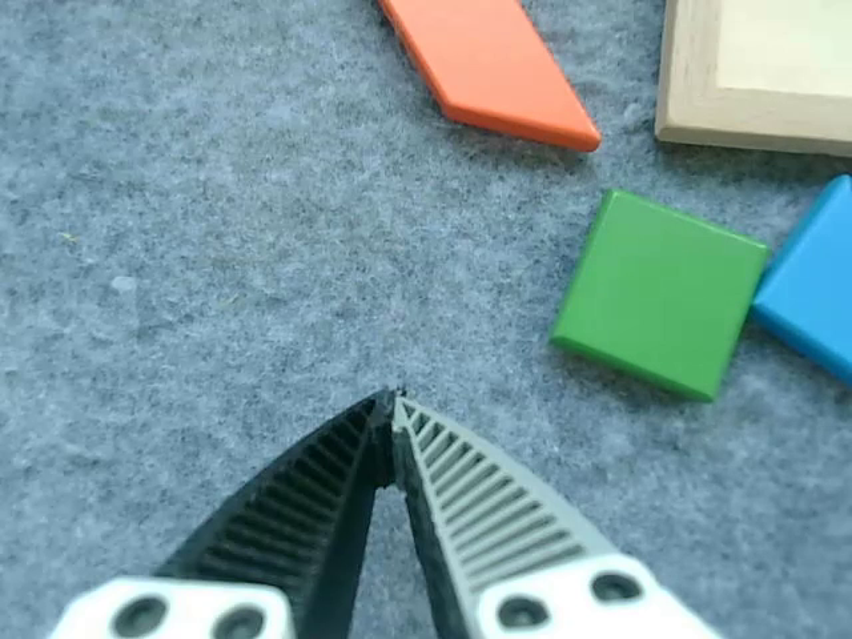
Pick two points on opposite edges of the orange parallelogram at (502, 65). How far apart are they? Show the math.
Actual size ≈ 2.6 cm
Opposite edges: (439, 104), (542, 41)
Size in the image = √((542 - 439)² + (104 - 41)²) = 121 px
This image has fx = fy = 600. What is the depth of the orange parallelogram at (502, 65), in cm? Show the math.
Distance from the camera = focal length × actual size / size in the image = 600 × 2.6 / 121 = 12.9 cm
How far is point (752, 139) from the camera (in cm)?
12.8
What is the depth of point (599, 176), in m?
0.137
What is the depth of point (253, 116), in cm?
14.4
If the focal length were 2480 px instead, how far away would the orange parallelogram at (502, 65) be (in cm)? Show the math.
Distance from the camera = focal length × actual size / size in the image = 2480 × 2.6 / 121 = 53.3 cm
